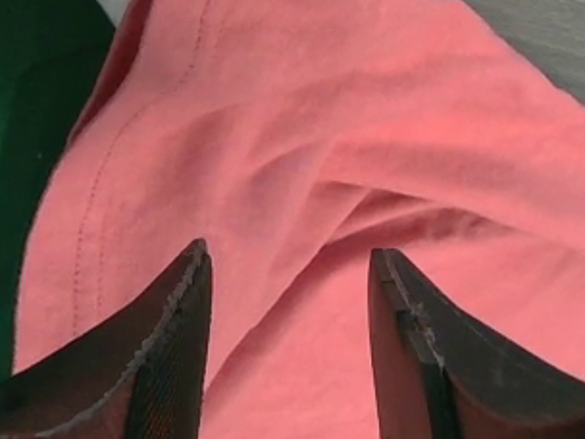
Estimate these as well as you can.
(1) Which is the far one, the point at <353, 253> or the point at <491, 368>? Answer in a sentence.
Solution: I think the point at <353, 253>.
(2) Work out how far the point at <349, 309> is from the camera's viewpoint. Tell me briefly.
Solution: About 31 cm from the camera.
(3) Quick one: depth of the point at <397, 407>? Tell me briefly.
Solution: About 11 cm.
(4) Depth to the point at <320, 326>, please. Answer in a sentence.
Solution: It's 30 cm away.
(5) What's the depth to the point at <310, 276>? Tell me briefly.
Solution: Close to 28 cm.
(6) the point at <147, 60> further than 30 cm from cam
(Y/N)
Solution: N
